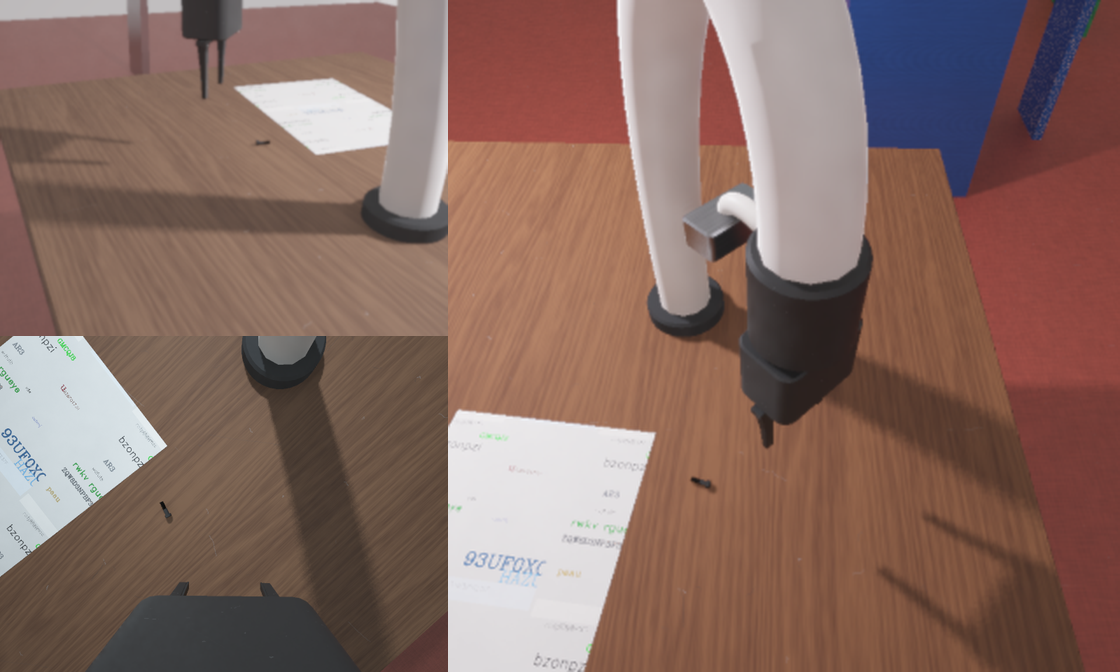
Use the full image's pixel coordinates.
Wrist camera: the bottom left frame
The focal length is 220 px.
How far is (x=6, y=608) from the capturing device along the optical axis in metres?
0.261

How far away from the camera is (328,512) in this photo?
25.4 centimetres

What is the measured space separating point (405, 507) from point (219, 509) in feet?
0.715

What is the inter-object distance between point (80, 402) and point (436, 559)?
457mm

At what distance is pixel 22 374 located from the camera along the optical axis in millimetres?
253

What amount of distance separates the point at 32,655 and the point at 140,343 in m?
0.395

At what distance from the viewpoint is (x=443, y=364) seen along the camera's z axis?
248 mm

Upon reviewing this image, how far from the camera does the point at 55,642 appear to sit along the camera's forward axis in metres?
0.262

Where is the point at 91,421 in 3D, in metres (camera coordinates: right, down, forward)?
(-0.155, -0.097, 0.254)

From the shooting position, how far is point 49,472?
0.840 feet

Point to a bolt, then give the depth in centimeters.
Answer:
[165,510], 25.0 centimeters

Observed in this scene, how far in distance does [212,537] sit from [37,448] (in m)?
0.231

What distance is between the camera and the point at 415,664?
0.918 metres

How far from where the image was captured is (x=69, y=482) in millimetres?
256

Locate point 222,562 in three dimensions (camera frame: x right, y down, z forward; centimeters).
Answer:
(-0.1, 6.9, 25.7)
